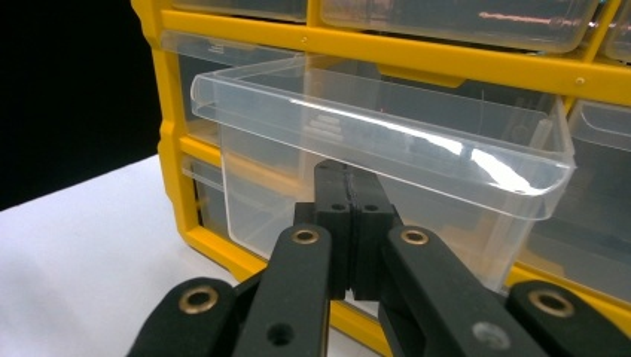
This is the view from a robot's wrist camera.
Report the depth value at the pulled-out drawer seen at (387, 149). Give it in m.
It's roughly 0.089 m from the lens.
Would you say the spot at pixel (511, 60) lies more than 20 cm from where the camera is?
No.
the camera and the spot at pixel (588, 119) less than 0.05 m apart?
No.
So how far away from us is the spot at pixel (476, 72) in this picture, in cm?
It's roughly 13.5 cm from the lens.
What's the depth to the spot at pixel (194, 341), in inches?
The spot at pixel (194, 341) sits about 1.9 in away.
